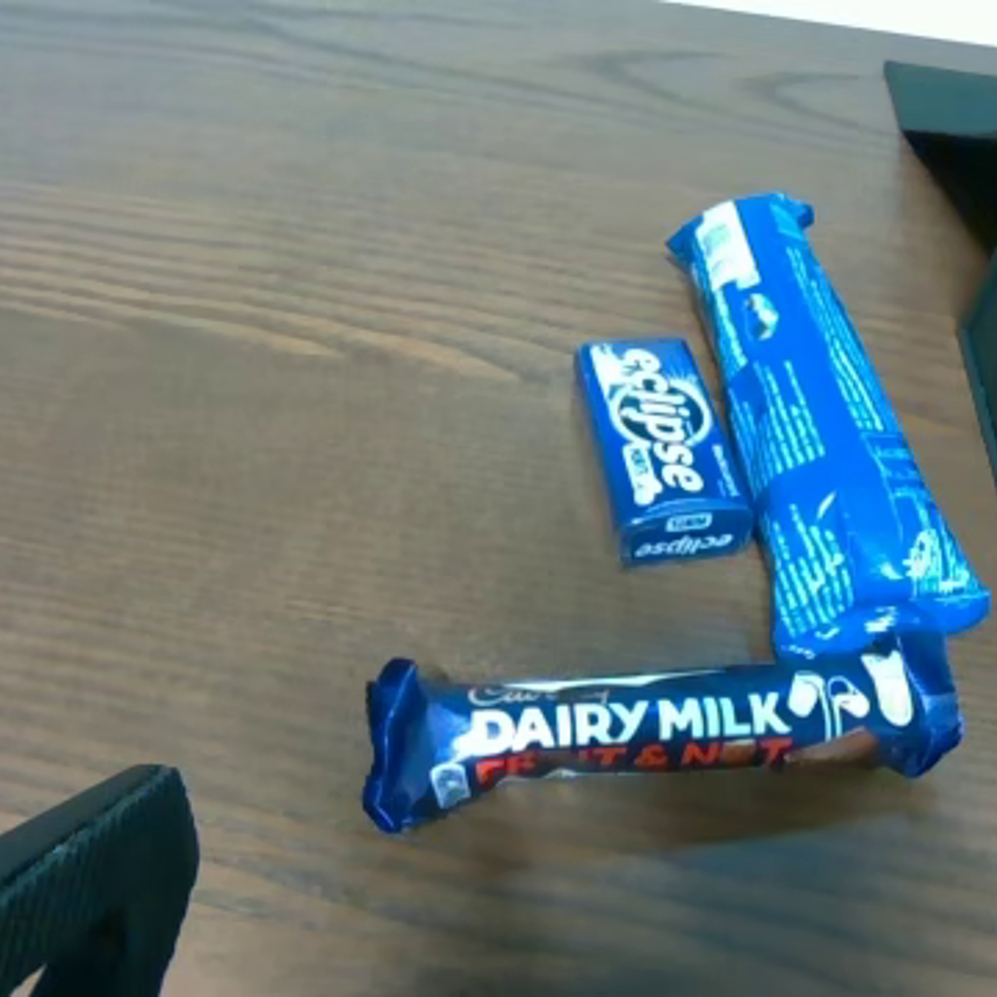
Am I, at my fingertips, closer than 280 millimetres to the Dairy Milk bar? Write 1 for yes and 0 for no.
1

